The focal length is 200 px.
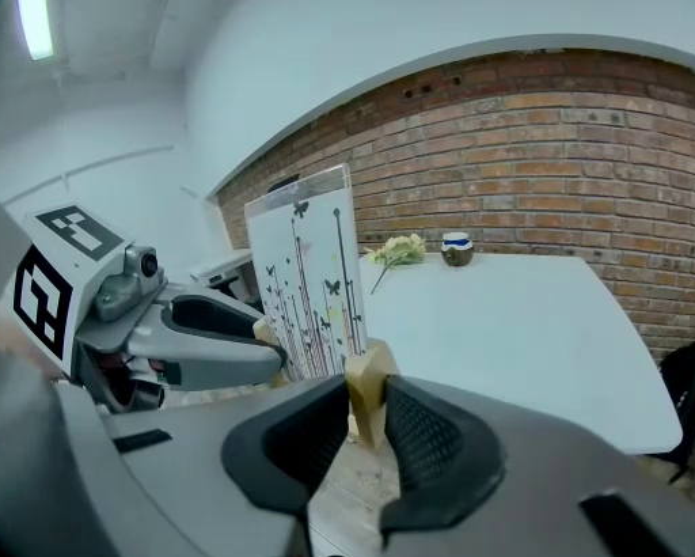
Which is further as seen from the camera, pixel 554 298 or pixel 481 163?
pixel 481 163

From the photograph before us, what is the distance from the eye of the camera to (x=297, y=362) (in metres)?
0.130

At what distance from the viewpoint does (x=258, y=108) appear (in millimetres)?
968

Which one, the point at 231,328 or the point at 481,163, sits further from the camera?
the point at 481,163

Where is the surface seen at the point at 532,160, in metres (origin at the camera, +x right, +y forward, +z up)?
(0.589, 0.455, 0.391)

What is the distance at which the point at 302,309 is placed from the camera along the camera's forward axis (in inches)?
4.57

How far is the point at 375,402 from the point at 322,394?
33 mm

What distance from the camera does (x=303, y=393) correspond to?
0.086 metres

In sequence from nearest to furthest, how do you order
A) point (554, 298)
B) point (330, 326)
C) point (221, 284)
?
point (330, 326), point (554, 298), point (221, 284)

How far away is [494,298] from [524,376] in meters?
0.212

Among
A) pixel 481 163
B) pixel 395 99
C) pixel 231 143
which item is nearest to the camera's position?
pixel 481 163

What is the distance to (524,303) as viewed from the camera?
0.319 meters

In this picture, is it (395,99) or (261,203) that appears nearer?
(261,203)

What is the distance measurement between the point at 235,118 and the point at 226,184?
75.4cm

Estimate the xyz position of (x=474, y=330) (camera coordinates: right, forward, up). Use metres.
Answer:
(0.214, 0.304, -0.090)

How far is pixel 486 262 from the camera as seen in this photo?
53.0 cm

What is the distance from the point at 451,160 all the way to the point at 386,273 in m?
0.491

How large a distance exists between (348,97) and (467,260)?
804 mm

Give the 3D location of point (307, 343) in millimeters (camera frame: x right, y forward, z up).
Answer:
(-24, 120, -38)

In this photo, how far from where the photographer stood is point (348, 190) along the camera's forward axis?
3.42 inches

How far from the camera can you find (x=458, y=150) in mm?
602

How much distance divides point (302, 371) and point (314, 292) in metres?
0.059

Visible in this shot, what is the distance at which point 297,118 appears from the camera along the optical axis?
2.735ft
